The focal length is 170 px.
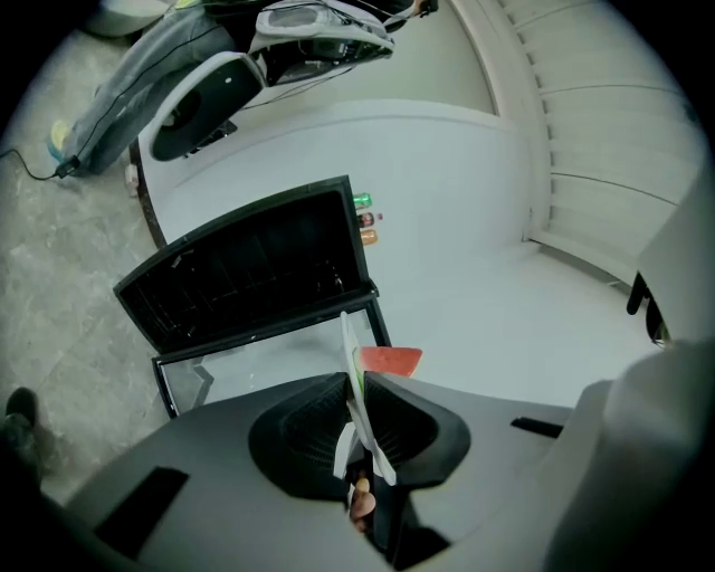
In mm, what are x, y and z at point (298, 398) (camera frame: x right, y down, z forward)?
(-26, 49, 63)

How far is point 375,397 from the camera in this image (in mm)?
86

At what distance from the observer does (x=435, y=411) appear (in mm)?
53

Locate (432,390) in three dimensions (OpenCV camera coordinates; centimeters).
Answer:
(3.6, 5.1, 7.0)

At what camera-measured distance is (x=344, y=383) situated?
9.5cm

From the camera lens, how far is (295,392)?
6.7cm

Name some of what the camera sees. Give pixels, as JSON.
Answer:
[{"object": "plate", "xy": [354, 375]}, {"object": "watermelon", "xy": [389, 359]}]

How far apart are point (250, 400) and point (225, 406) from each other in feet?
0.035

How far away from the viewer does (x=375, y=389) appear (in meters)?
0.086

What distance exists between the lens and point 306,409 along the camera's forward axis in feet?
0.201

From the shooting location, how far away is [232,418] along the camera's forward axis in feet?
0.135

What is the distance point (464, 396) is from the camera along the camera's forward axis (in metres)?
0.060

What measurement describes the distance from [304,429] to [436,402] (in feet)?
0.190
